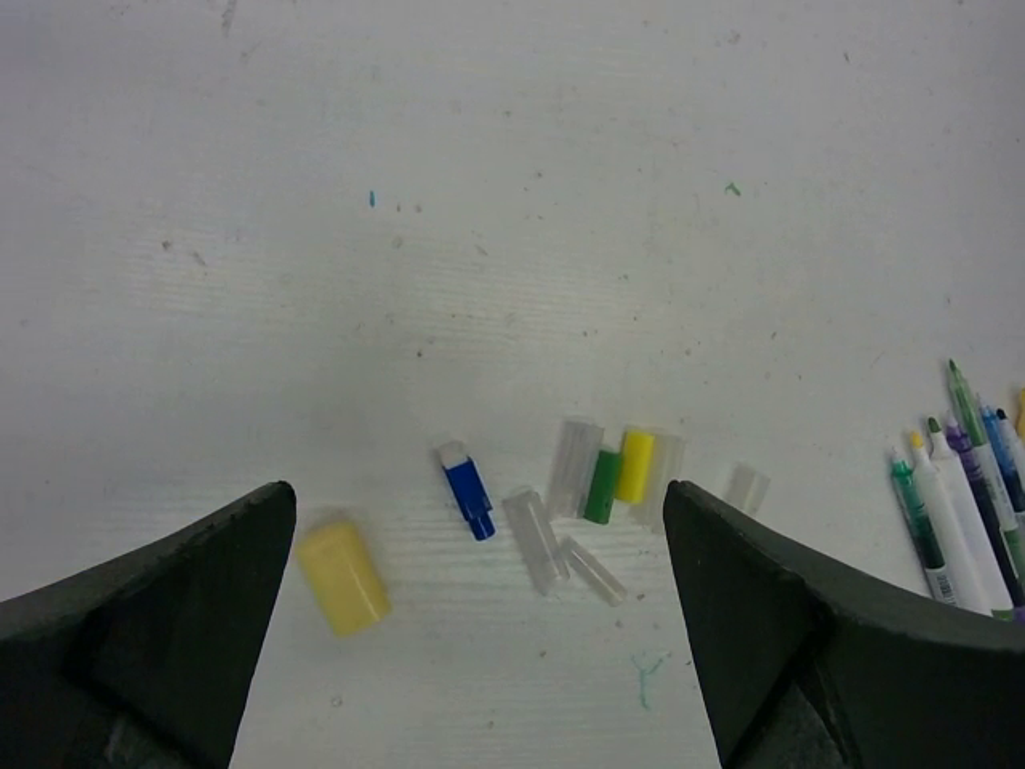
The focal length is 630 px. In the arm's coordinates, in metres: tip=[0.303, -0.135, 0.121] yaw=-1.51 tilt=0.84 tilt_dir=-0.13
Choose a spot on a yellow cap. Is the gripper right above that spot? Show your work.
Yellow cap: pixel (332, 553)
Where the gripper would land: (445, 444)
Error right in the picture ≈ -0.043 m
Error up in the picture ≈ -0.038 m
Picture right, in the arm's axes = (cos(yaw), sin(yaw)) = (cos(-1.51), sin(-1.51)) = (0.061, -0.998)
Picture up, in the arm's axes = (-sin(yaw), cos(yaw)) = (0.998, 0.061)
Move = error right · picture right + error up · picture up = -0.043 · (0.061, -0.998) + (-0.038) · (0.998, 0.061) = (-0.041, 0.041) m
New position = tip + move = (0.303, -0.135) + (-0.041, 0.041) = (0.262, -0.094) m
Length of the move = √((-0.041)² + 0.041²) = 0.058 m
Lined up (within 0.02 m)? 0.058 ≥ 0.02, so no
